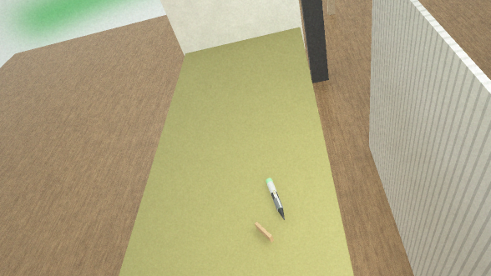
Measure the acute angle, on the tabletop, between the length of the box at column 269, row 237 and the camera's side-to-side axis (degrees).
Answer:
51°
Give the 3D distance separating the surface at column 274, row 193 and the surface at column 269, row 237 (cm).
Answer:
13.9 centimetres
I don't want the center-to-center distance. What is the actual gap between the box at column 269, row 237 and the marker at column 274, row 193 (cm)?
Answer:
5.6 centimetres
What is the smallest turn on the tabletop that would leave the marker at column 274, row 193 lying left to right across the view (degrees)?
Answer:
77°
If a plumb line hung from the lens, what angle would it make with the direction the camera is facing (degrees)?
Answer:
49°
